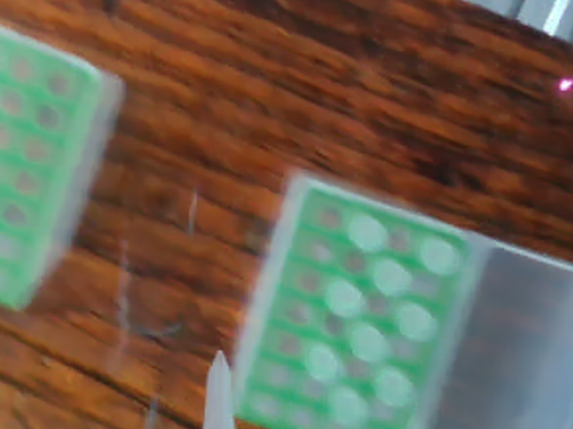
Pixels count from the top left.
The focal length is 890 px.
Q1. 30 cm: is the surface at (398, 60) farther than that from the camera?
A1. Yes

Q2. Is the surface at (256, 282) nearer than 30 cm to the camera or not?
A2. No

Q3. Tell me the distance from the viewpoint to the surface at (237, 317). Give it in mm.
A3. I'd say 577 mm.

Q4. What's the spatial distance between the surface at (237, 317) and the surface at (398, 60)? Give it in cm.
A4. Around 19.3 cm.

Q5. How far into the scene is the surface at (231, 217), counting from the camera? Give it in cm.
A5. 56.7 cm, roughly.

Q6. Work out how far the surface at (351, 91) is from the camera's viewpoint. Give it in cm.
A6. 56.0 cm or so.

